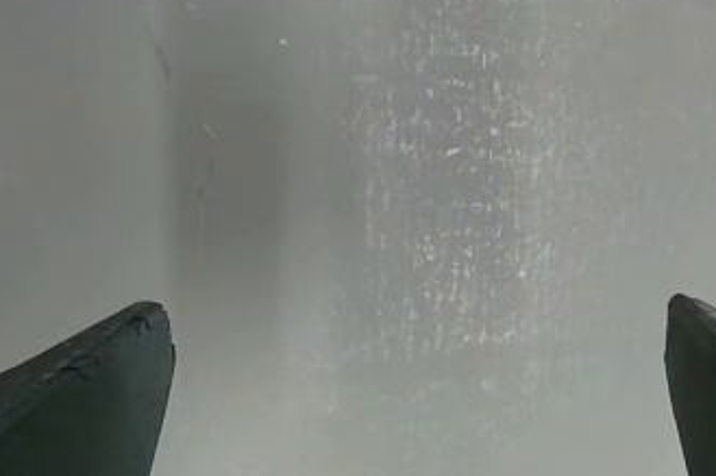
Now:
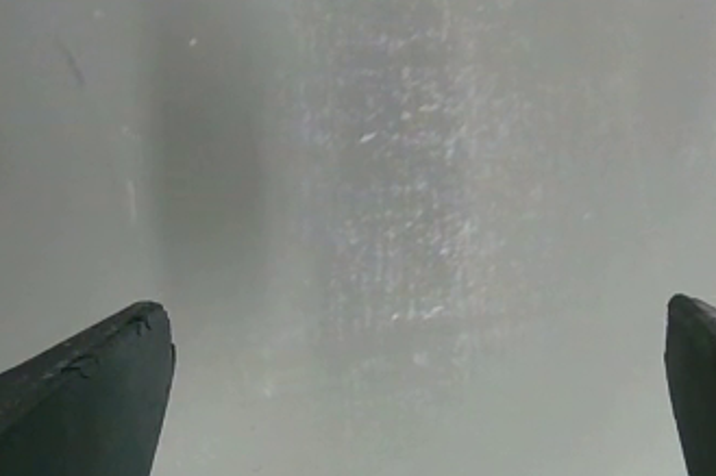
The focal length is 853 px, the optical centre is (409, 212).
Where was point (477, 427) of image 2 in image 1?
[540, 458]
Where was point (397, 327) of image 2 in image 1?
[467, 349]
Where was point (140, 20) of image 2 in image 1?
[232, 15]
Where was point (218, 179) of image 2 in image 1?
[298, 184]
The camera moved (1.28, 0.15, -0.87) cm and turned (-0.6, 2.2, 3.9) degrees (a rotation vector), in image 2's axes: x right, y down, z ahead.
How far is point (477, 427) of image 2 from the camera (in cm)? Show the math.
In image 1: (540, 458)
Lens distortion: small
Without the rotation = (540, 458) rotated by (0.6, -2.2, -3.9) degrees = (522, 439)
Disparity in x = 522 - 477 = 45 px
Pixels from centre = 522 - 409 = 113 px
Depth = (focal length * move right - pixels from centre * move ahead) / disparity = (853 * 1.28 - 113 * (-0.87)) / 45 = (1091.84 - (-98.31)) / 45 = 1190.15 / 45 = 26.4 cm
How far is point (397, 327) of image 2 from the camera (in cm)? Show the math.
In image 1: (467, 349)
Lens distortion: small
Without the rotation = (467, 349) rotated by (0.6, -2.2, -3.9) degrees = (443, 336)
Disparity in x = 443 - 397 = 46 px
Pixels from centre = 443 - 409 = 34 px
Depth = (focal length * move right - pixels from centre * move ahead) / disparity = (853 * 1.28 - 34 * (-0.87)) / 46 = (1091.84 - (-29.58)) / 46 = 1121.42 / 46 = 24.4 cm
